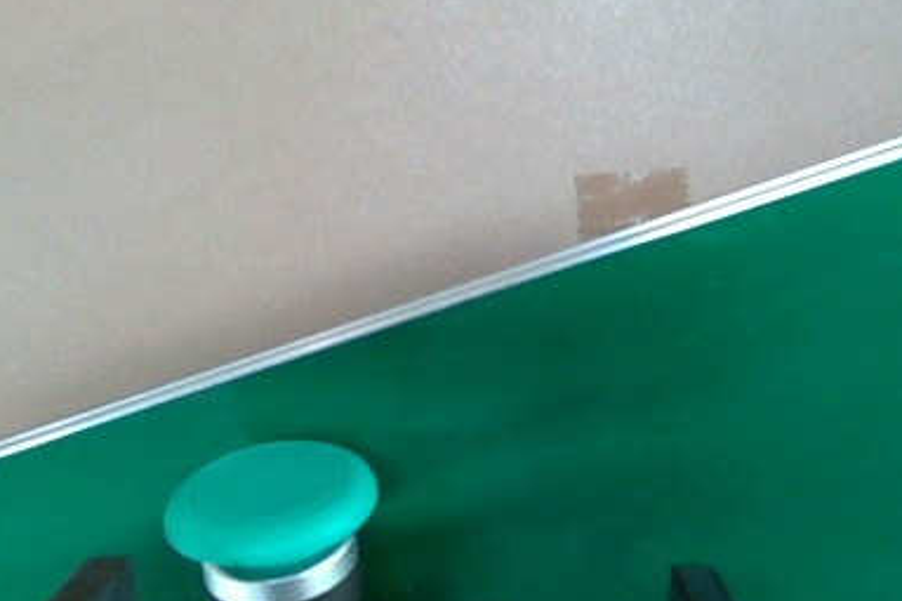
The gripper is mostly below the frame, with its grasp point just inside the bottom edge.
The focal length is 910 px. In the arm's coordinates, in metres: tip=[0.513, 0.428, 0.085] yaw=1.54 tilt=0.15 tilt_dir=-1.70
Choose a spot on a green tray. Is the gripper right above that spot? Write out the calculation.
Green tray: at (900, 382)
Spot straight below the gripper: (431, 537)
Error right in the image ~ 0.090 m
Error up in the image ~ 0.034 m
Image right, in the arm's axes = (cos(yaw), sin(yaw)) = (cos(1.54), sin(1.54)) = (0.031, 1.000)
Image up, in the arm's axes = (-sin(yaw), cos(yaw)) = (-1.000, 0.031)
Move = error right * image right + error up * image up = 0.090 * (0.031, 1.000) + 0.034 * (-1.000, 0.031) = (-0.031, 0.091) m
New position = tip + move = (0.513, 0.428) + (-0.031, 0.091) = (0.482, 0.519) m
Length of the move = sqrt((-0.031)**2 + 0.091**2) = 0.096 m
Lined up (within 0.02 m)? 0.096 >= 0.02, so no
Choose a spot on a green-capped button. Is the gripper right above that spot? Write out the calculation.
Green-capped button: at (267, 510)
Spot straight below the gripper: (431, 537)
Error right in the image ~ -0.025 m
Error up in the image ~ 0.014 m
Image right, in the arm's axes = (cos(yaw), sin(yaw)) = (cos(1.54), sin(1.54)) = (0.031, 1.000)
Image up, in the arm's axes = (-sin(yaw), cos(yaw)) = (-1.000, 0.031)
Move = error right * image right + error up * image up = -0.025 * (0.031, 1.000) + 0.014 * (-1.000, 0.031) = (-0.015, -0.025) m
New position = tip + move = (0.513, 0.428) + (-0.015, -0.025) = (0.498, 0.403) m
Length of the move = sqrt((-0.015)**2 + (-0.025)**2) = 0.029 m
Lined up (within 0.02 m)? 0.029 >= 0.02, so no
